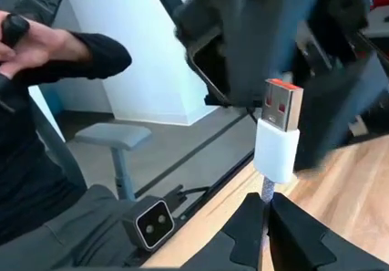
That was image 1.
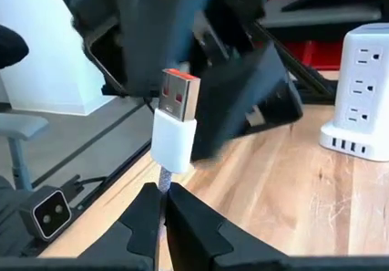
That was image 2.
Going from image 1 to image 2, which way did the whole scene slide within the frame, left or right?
Left
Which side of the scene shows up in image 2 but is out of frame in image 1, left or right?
Right
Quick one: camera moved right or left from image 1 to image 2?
Right
